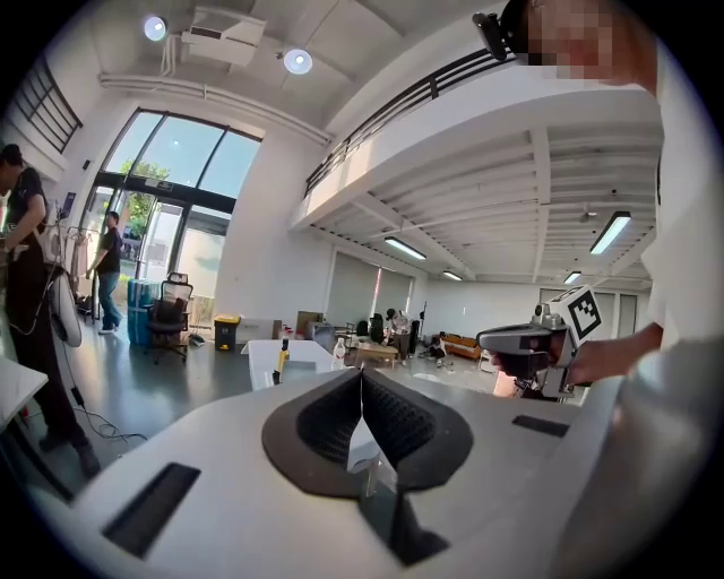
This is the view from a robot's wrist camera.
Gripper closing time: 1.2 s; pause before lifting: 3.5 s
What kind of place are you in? You're in a large, bright indoor room with white walls, a high ceiling and an upper level with a railing.
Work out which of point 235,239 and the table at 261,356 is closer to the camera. The table at 261,356
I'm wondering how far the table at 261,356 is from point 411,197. 2.35m
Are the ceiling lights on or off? The ceiling lights are on.
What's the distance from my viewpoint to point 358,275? 4.61m
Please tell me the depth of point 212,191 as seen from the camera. 2.55m
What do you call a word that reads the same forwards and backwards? A word that reads the same in both directions is called a palindrome.
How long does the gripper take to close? 1.2 s
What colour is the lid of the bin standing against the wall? Yellow
